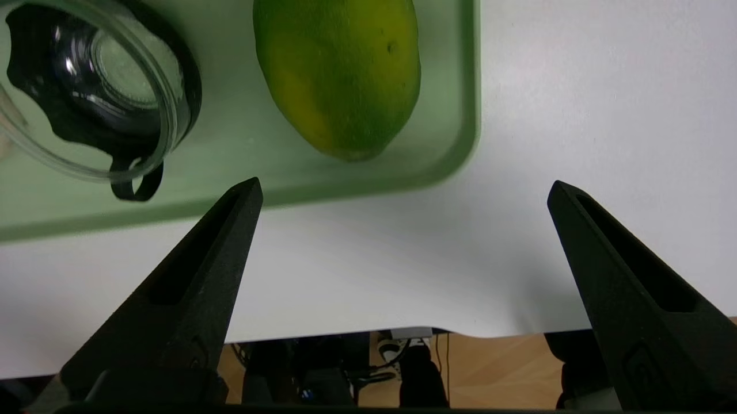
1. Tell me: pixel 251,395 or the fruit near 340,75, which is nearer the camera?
The fruit near 340,75, it seems.
